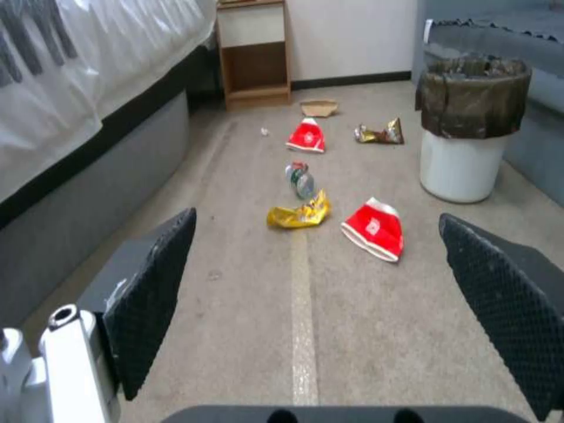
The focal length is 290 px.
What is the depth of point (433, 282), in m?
0.595
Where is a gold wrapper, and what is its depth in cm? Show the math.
Location: (310, 215)
Edge pixels: (269, 226), (330, 203)
Apparent span = sqrt((330 - 269)^2 + (226 - 203)^2) = 65 px
Actual span: about 17.4 cm
Distance from the camera = focal length * actual span / apparent span = 290 * 17.4 / 65 = 77.6 cm
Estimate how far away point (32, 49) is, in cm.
50.5
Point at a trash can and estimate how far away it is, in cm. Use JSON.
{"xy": [470, 98], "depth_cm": 68.5}
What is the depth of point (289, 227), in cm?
76.8
